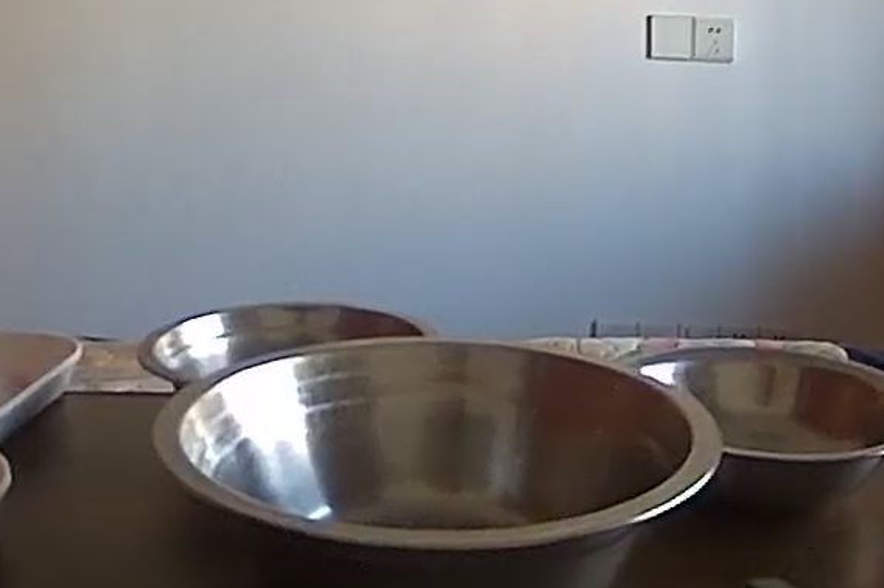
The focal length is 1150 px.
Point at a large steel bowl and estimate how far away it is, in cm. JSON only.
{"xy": [428, 500], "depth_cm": 39.9}
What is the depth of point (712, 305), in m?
2.204
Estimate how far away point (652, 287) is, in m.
2.205
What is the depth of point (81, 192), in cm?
223.1
